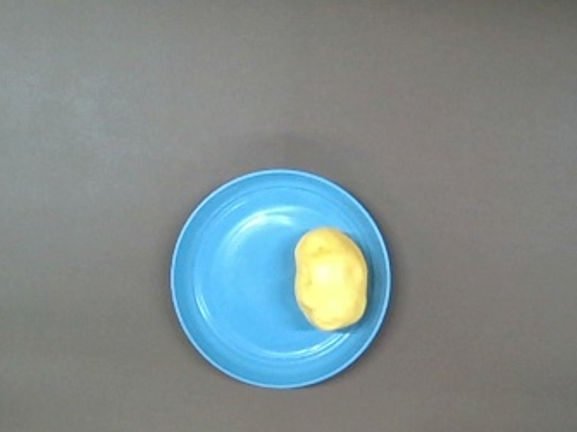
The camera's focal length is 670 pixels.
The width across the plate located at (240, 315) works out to 20 cm.
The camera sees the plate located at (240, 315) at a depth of 62 cm.
